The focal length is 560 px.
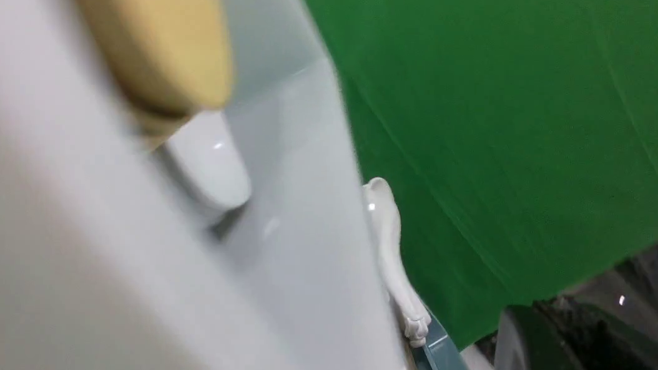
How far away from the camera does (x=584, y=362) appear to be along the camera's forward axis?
0.093 meters

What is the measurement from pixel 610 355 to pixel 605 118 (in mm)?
647

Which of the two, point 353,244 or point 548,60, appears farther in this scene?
point 548,60

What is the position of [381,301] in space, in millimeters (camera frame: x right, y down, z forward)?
(30, 67, 321)

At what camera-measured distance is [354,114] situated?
689 mm

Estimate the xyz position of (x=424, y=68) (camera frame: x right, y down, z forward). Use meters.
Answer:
(0.112, -0.137, 0.666)

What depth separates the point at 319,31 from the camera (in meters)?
0.643

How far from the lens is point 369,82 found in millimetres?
672

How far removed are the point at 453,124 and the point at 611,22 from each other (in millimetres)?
200

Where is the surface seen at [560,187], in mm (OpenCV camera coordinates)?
(294, 3, 713)

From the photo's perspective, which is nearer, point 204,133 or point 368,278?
point 368,278

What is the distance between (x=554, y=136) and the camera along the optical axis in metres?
0.686

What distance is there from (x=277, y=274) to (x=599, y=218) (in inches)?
20.76

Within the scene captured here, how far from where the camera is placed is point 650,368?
0.088 meters

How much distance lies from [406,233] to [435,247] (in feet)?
0.154

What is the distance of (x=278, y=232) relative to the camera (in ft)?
1.287

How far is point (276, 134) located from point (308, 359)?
10.41 inches

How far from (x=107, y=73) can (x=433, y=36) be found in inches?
20.53

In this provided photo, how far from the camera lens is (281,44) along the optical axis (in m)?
0.589

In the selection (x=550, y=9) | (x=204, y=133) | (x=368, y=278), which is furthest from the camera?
(x=550, y=9)

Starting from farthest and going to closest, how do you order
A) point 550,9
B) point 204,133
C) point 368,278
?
point 550,9 > point 204,133 > point 368,278

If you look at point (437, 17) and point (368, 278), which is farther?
point (437, 17)

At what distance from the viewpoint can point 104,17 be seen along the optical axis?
17.1cm
